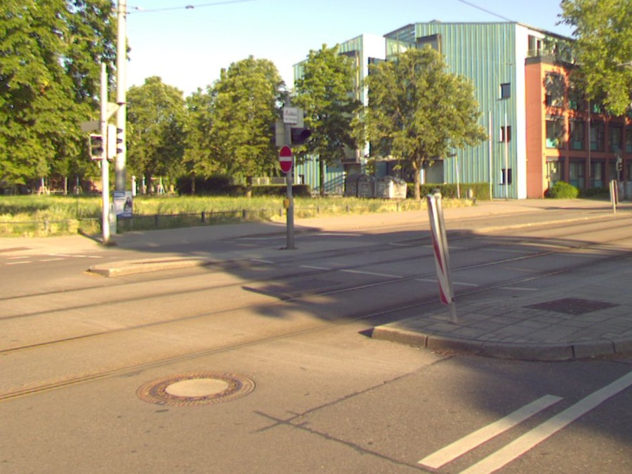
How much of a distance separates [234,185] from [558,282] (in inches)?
2255

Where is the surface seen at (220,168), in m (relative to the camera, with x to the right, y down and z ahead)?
(-7.80, -5.50, 58.16)

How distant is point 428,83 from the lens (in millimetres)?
38990

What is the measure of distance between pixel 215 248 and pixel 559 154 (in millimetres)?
42620

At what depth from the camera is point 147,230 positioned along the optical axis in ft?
76.9

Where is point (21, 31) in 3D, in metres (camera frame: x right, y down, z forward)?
(-8.76, -5.97, 21.00)

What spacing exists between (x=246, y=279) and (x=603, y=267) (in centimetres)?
606

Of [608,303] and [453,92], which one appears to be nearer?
[608,303]

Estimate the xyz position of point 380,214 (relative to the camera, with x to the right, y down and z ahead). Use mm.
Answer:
(3024, -1028, 32521)

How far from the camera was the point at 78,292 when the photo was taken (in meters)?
10.3

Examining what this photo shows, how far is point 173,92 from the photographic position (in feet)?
213

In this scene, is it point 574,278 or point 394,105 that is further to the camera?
point 394,105

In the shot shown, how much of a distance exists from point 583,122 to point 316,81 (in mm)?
25030

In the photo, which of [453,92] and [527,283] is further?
[453,92]

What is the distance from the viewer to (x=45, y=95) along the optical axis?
26.3 m

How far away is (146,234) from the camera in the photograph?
22.2m

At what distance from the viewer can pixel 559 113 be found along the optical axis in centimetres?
5370

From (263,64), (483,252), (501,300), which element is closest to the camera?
(501,300)

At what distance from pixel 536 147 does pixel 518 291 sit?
45.6 metres

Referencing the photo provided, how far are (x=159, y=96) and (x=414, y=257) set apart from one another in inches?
2117

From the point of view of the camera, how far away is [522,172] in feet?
173

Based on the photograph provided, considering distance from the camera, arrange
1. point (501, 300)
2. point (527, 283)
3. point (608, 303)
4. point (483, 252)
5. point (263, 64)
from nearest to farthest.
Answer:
point (608, 303) → point (501, 300) → point (527, 283) → point (483, 252) → point (263, 64)

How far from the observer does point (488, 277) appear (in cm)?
1101
